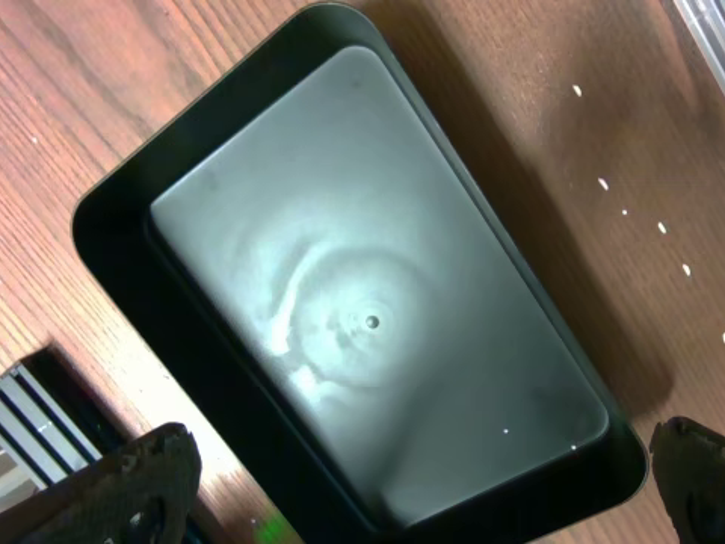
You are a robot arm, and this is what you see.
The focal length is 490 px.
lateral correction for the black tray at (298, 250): left
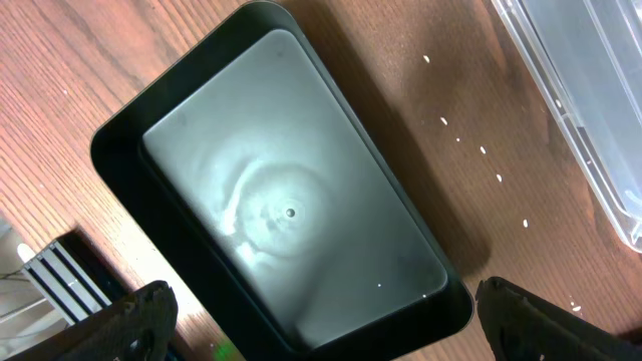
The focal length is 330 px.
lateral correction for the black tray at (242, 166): left
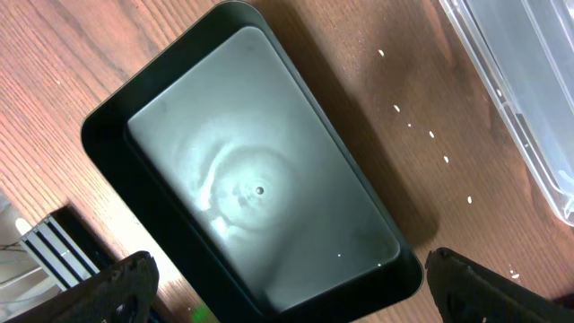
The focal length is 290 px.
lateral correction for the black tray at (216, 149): left
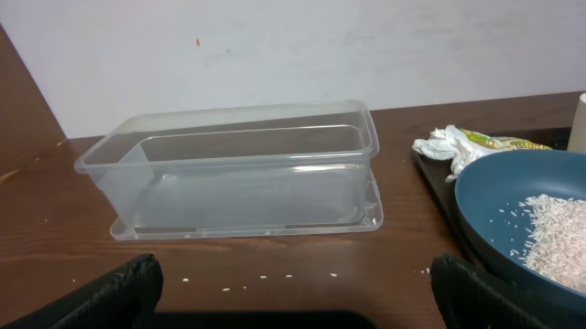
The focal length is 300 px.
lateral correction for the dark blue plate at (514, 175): right
